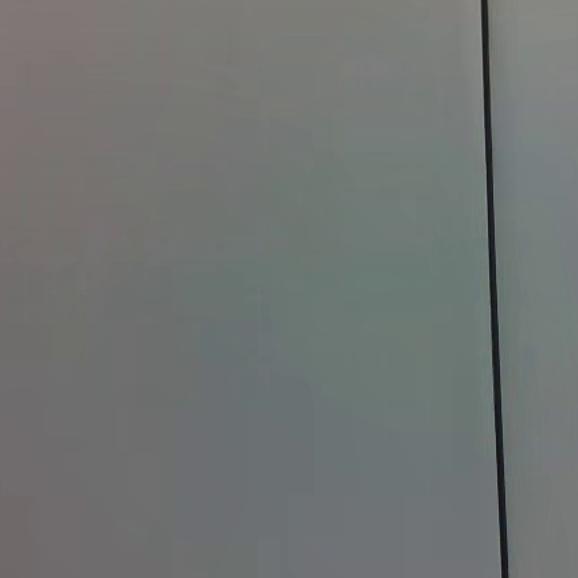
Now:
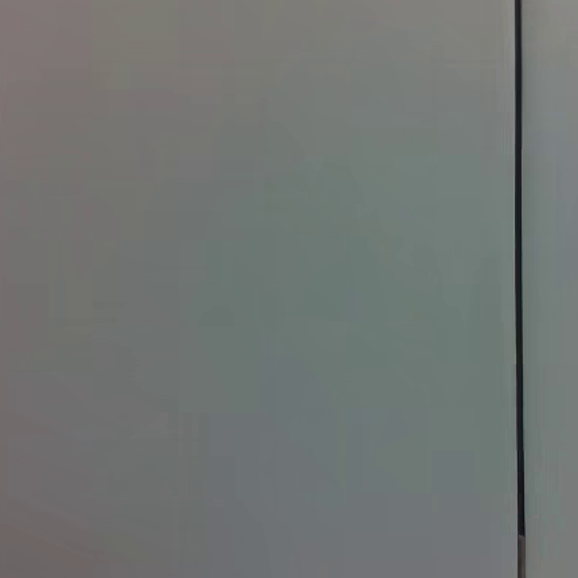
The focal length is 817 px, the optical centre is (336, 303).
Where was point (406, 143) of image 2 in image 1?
[379, 234]
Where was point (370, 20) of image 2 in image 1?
[340, 111]
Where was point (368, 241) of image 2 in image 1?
[343, 335]
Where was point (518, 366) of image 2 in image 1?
[500, 466]
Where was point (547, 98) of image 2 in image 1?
[520, 187]
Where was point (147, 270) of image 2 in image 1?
[119, 369]
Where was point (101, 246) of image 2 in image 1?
[73, 344]
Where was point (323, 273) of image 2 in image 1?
[297, 369]
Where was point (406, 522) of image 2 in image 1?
out of view
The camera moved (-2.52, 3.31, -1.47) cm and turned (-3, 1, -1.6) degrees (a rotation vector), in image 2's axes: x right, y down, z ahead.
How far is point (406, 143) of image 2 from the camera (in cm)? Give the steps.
In image 1: (379, 234)
Lens distortion: small
With the camera's turn undone = (379, 234) rotated by (3, -1, 1.6) degrees = (367, 192)
Disparity in y = 192 - 143 = 49 px
Pixels from centre = 192 - 303 = -111 px
Depth = (focal length * move down - pixels from centre * move ahead) / disparity = (817 * 3.31 - (-111) * (-1.47)) / 49 = (2704.27 - 163.17) / 49 = 2541.1 / 49 = 51.9 cm
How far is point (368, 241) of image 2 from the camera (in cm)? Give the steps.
In image 1: (343, 335)
Lens distortion: small
With the camera's turn undone = (343, 335) rotated by (3, -1, 1.6) degrees = (328, 292)
Disparity in y = 292 - 241 = 51 px
Pixels from centre = 292 - 303 = -11 px
Depth = (focal length * move down - pixels from centre * move ahead) / disparity = (817 * 3.31 - (-11) * (-1.47)) / 51 = (2704.27 - 16.17) / 51 = 2688.1 / 51 = 52.7 cm
